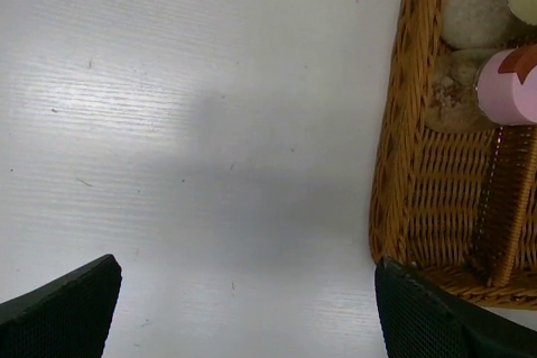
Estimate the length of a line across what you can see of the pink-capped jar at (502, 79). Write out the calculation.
Physical size ≈ 4.7 cm
Endpoints: (499, 51), (507, 124)
Size in pixels = sqrt((507 - 499)^2 + (124 - 51)^2) = 73 px
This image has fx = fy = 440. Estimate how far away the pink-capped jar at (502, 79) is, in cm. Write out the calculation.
Distance from the camera = focal length * physical size / size in pixels = 440 * 4.7 / 73 = 28.3 cm
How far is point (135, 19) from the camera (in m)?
0.322
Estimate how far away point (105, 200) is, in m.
0.345
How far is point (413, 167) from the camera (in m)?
0.314
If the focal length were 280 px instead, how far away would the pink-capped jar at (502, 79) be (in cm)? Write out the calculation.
Distance from the camera = focal length * physical size / size in pixels = 280 * 4.7 / 73 = 18.0 cm
